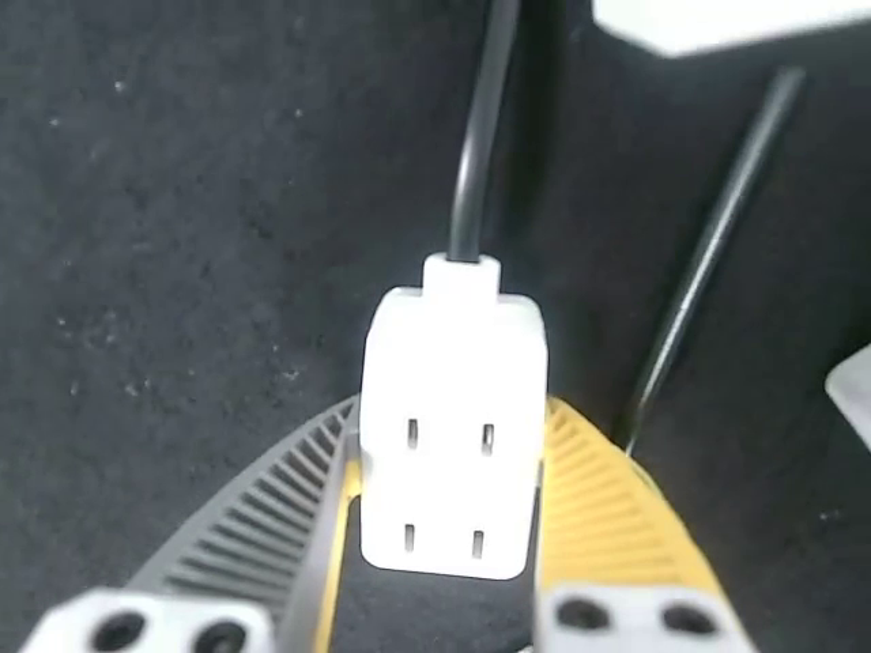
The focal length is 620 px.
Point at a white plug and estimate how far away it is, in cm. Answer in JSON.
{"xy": [455, 367], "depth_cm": 9.5}
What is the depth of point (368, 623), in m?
0.14
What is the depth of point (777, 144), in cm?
9.8
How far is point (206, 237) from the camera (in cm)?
11.0
